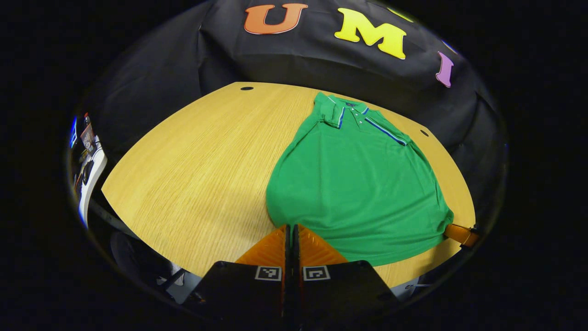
**What depth would a depth sensor at the camera report for the point at (x=379, y=148)?**
Roughly 28.5 centimetres from the viewpoint.

**Along the viewing direction, how far away is the point at (x=346, y=172)?**
22.4 centimetres, roughly.

**In this image, is the point at (x=224, y=117) over 20 centimetres away from the camera? Answer yes or no.**
yes

**the depth at the point at (x=357, y=262)?**
It's roughly 6.8 centimetres from the lens.

**What depth does the camera see the point at (x=368, y=178) at?**
I'd estimate 21.8 centimetres.

**From this vantage point, how far off is the point at (x=204, y=94)?**
62.8 centimetres from the camera.

**From the camera, how far is the point at (x=176, y=108)?**
Somewhere near 50.3 centimetres.

**how far between the point at (x=368, y=178) and the point at (x=204, y=94)**
About 90.8 centimetres.

